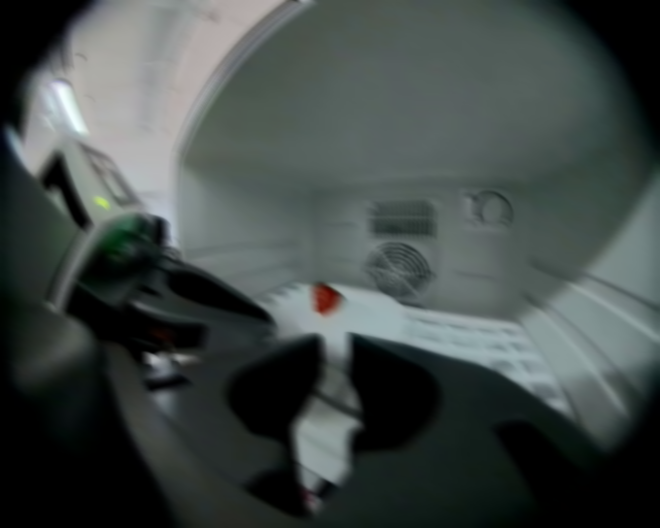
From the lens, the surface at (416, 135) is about 95 mm away.
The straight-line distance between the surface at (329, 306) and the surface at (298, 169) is 172 mm.
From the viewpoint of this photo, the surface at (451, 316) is 163 mm away.
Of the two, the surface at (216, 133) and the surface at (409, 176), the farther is the surface at (409, 176).
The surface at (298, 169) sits 176 mm from the camera.
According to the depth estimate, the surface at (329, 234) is 269 mm from the camera.
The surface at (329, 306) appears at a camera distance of 173 mm.
